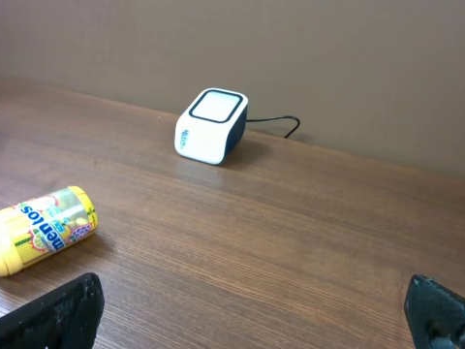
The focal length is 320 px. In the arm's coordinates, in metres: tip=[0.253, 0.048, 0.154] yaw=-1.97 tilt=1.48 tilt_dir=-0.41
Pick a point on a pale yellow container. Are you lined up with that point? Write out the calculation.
Pale yellow container: at (19, 234)
Spot straight below the gripper: below the picture
Gap right in the picture ≈ -0.193 m
Gap up in the picture ≈ 0.144 m
Picture right, in the arm's axes = (cos(yaw), sin(yaw)) = (cos(-1.97), sin(-1.97)) = (-0.389, -0.921)
Picture up, in the arm's axes = (-sin(yaw), cos(yaw)) = (0.921, -0.389)
Move = gap right * picture right + gap up * picture up = -0.193 * (-0.389, -0.921) + 0.144 * (0.921, -0.389) = (0.208, 0.122) m
New position = tip + move = (0.253, 0.048) + (0.208, 0.122) = (0.461, 0.170) m
Length of the move = sqrt(0.208^2 + 0.122^2) = 0.241 m
Lined up (within 0.02 m)? 0.241 >= 0.02, so no
